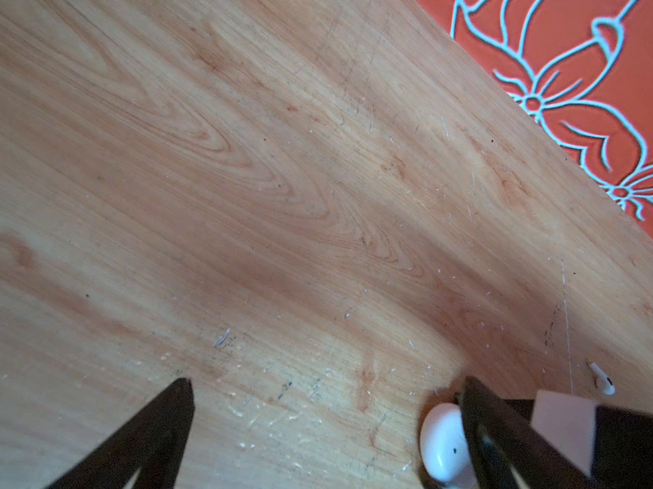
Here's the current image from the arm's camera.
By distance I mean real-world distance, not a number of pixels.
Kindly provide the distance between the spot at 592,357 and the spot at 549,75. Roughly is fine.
Close to 36 cm.
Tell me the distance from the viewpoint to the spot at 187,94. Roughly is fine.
It's 20 cm away.
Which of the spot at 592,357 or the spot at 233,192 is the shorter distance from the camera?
Going with the spot at 233,192.
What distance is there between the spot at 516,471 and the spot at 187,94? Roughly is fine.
approx 25 cm
